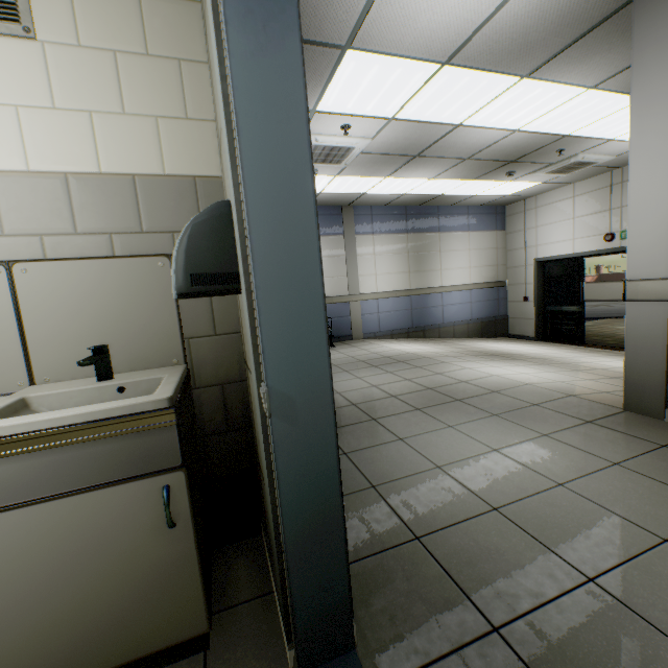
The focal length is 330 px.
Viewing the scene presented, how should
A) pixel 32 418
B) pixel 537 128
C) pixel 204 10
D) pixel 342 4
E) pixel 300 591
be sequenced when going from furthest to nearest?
pixel 537 128 > pixel 342 4 > pixel 204 10 > pixel 300 591 > pixel 32 418

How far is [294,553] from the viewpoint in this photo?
1.05 metres

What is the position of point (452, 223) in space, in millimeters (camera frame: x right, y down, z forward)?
(3275, -3044, 9234)

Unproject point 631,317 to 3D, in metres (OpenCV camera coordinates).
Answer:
(2.51, -0.14, 2.82)

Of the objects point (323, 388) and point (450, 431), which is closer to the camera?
point (323, 388)

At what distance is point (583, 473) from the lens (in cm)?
210

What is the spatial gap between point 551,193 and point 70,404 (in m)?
10.4

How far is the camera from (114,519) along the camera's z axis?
3.46 feet

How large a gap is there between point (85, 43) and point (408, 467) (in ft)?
9.22

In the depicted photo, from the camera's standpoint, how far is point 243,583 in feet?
4.92

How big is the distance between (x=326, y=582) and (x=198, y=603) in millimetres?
470

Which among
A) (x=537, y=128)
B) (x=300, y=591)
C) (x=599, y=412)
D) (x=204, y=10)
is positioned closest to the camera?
(x=300, y=591)

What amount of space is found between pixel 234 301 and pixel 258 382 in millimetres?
771

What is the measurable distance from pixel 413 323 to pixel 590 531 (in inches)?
301

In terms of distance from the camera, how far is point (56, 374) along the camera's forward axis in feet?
4.72

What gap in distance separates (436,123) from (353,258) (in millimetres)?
4155

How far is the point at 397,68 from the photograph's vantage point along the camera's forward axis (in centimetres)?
315

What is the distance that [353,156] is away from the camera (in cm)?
498

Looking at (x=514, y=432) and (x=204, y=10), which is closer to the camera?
(x=204, y=10)

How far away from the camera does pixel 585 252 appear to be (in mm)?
7828

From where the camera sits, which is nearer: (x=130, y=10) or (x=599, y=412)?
(x=130, y=10)

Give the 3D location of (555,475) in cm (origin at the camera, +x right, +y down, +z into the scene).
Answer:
(139, 89, 210)

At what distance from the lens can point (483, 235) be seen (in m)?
9.62
